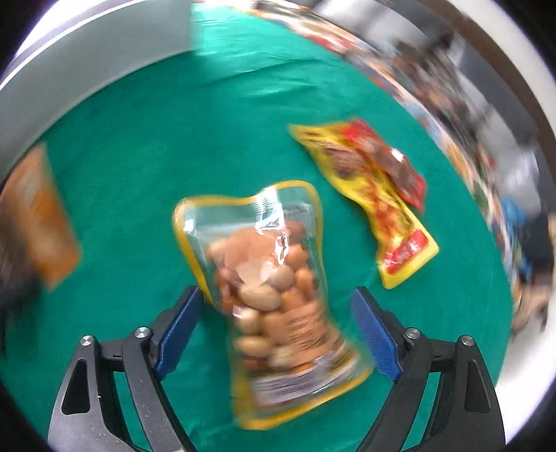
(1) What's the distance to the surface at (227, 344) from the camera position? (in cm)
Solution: 12.0cm
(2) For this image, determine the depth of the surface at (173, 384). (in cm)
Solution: 10.1cm
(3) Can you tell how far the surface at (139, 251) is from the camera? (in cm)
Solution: 12.3cm
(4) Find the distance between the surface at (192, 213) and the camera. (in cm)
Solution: 11.7cm
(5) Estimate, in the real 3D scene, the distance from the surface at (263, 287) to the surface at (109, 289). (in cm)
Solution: 10.6cm
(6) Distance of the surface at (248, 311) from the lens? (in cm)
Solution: 10.2cm
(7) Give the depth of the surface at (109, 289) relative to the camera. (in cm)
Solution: 10.9cm
